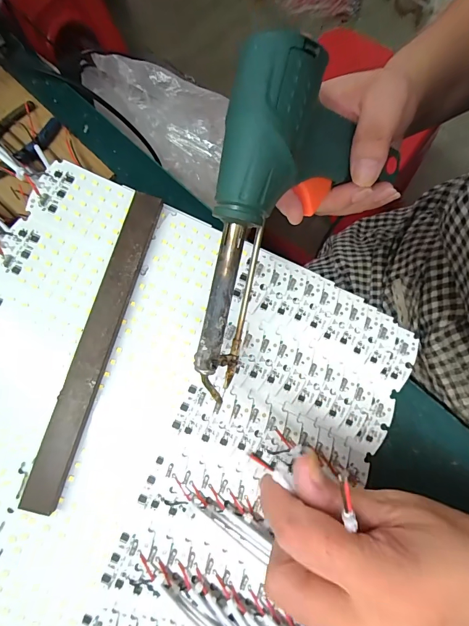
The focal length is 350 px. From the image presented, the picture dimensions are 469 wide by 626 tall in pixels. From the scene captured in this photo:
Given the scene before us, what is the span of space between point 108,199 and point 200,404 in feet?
0.531

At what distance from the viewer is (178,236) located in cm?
25.6

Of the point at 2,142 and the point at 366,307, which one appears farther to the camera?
the point at 2,142

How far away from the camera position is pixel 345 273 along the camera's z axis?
0.401 m

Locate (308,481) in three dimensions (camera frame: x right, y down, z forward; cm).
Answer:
(3.6, 8.2, 17.0)

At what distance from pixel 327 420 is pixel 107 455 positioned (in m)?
0.154

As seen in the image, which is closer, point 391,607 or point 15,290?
point 391,607

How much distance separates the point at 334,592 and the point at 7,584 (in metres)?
0.199

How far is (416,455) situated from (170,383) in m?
0.184

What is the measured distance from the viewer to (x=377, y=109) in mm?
196

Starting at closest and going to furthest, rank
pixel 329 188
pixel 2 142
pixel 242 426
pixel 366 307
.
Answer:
pixel 329 188 < pixel 242 426 < pixel 366 307 < pixel 2 142

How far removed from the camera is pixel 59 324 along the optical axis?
0.241 meters

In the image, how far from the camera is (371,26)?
1195 mm

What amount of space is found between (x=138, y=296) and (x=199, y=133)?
0.407 metres

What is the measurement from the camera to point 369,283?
1.282 feet

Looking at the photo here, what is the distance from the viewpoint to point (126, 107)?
0.523 meters

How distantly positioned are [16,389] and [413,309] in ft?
1.079

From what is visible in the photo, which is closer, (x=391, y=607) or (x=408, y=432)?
(x=391, y=607)

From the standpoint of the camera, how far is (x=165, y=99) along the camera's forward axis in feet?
1.670

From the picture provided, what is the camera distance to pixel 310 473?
0.171 metres

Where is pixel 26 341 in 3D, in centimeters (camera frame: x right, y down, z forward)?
(-14.1, 1.9, 23.6)

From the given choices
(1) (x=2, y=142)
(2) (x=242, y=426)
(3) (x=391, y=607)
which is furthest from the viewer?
(1) (x=2, y=142)

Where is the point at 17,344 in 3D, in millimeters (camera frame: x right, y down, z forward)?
(-146, 21, 235)
